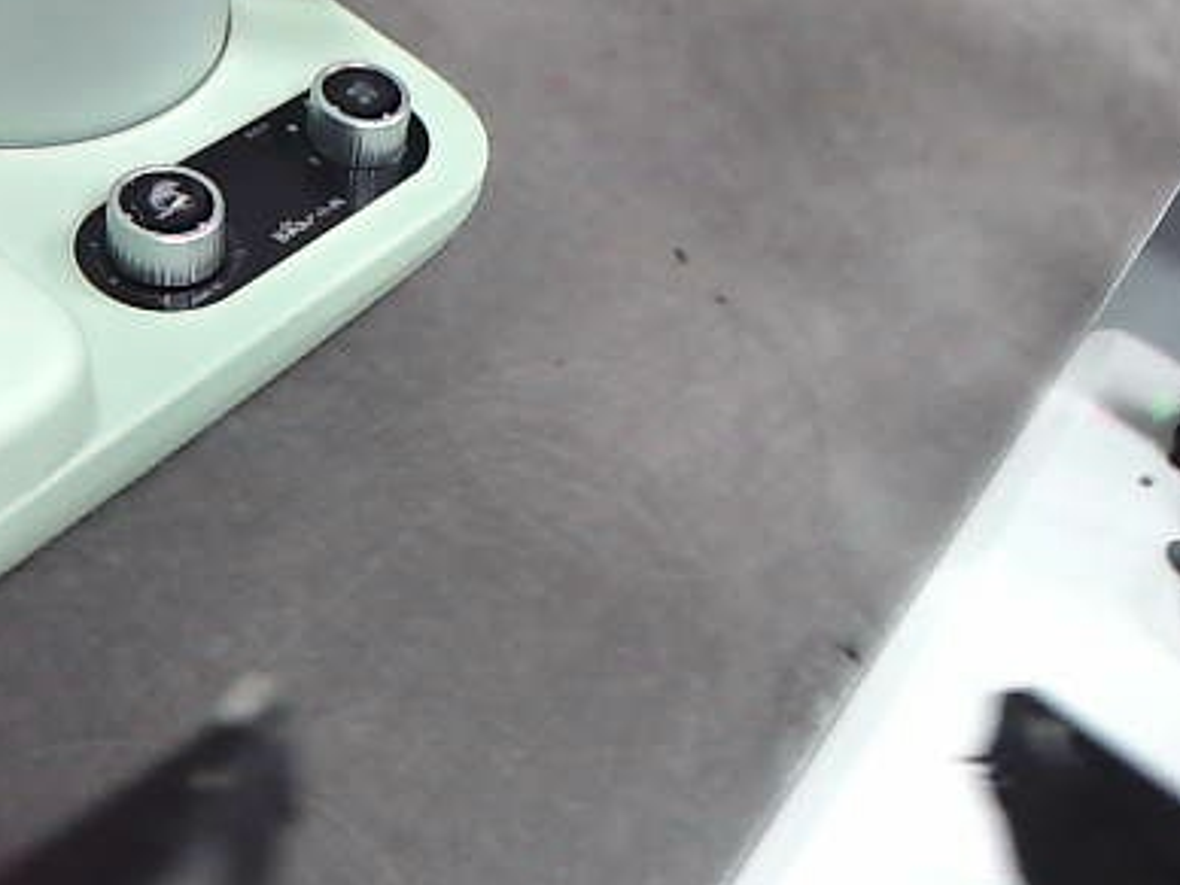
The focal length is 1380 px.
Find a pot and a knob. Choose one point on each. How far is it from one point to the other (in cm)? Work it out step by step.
Pot: at (4, 10), depth ≈ 38.6 cm
Knob: at (168, 208), depth ≈ 40.5 cm
Difference across the image ≈ 6.5 cm
Depth difference = 40.5 − 38.6 = 1.9 cm
Total distance = √(difference across the image² + depth difference²) = √(6.5² + 1.9²) = 6.8 cm
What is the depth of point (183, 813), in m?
0.098
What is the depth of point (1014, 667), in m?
0.487
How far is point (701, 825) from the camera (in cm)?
41.6
